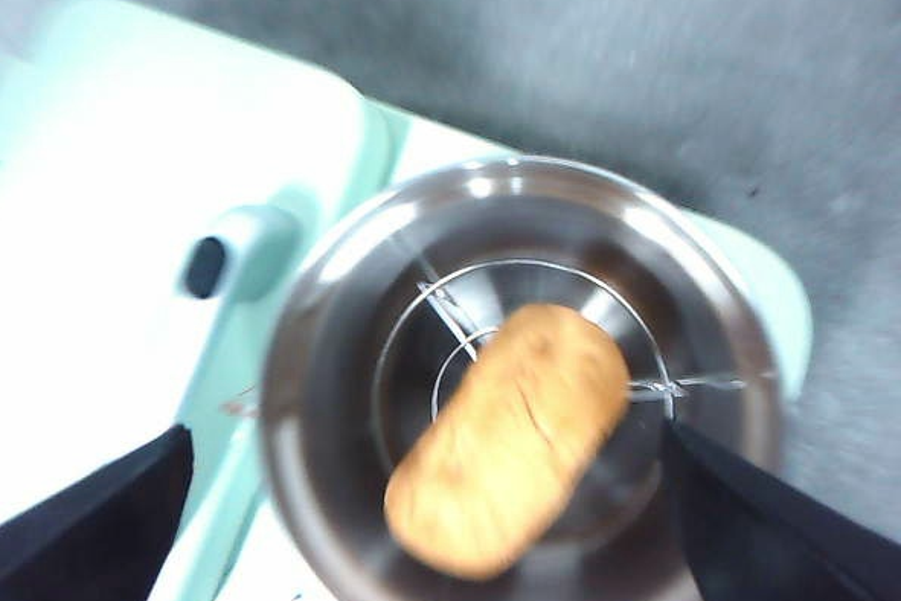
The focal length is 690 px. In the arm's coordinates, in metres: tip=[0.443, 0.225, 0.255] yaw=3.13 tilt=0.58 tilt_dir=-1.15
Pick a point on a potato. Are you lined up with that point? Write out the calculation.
Potato: at (493, 472)
Going straight down, the gripper lands at: (498, 423)
Offset right in the image ≈ -0.003 m
Offset up in the image ≈ -0.014 m
Image right, in the arm's axes = (cos(yaw), sin(yaw)) = (cos(3.13), sin(3.13)) = (-1.000, 0.012)
Image up, in the arm's axes = (-sin(yaw), cos(yaw)) = (-0.012, -1.000)
Move = offset right × image right + offset up × image up = -0.003 × (-1.000, 0.012) + (-0.014) × (-0.012, -1.000) = (0.003, 0.014) m
Target = tip + move = (0.443, 0.225) + (0.003, 0.014) = (0.446, 0.239) m
Length of the move = √(0.003² + 0.014²) = 0.014 m
Lined up (within 0.02 m)? 0.014 < 0.02, so yes
